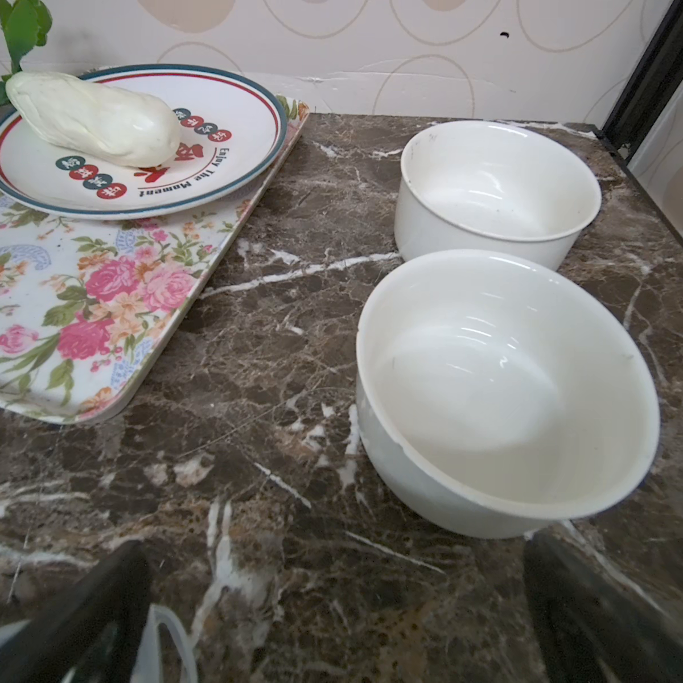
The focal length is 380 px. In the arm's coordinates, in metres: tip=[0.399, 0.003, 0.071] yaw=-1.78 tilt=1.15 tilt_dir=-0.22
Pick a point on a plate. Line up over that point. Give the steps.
Plate: at (230, 115)
Where the gripper would land: (332, 596)
Gap right in the image ~ -0.088 m
Gap up in the image ~ 0.303 m
Image right, in the arm's axes = (cos(yaw), sin(yaw)) = (cos(-1.78), sin(-1.78)) = (-0.208, -0.978)
Image up, in the arm's axes = (-sin(yaw), cos(yaw)) = (0.978, -0.208)
Move = gap right * image right + gap up * image up = -0.088 * (-0.208, -0.978) + 0.303 * (0.978, -0.208) = (0.315, 0.023) m
New position = tip + move = (0.399, 0.003) + (0.315, 0.023) = (0.714, 0.026) m
Length of the move = sqrt(0.315**2 + 0.023**2) = 0.316 m
Lined up to begin with (within 0.02 m)? 0.316 >= 0.02, so no
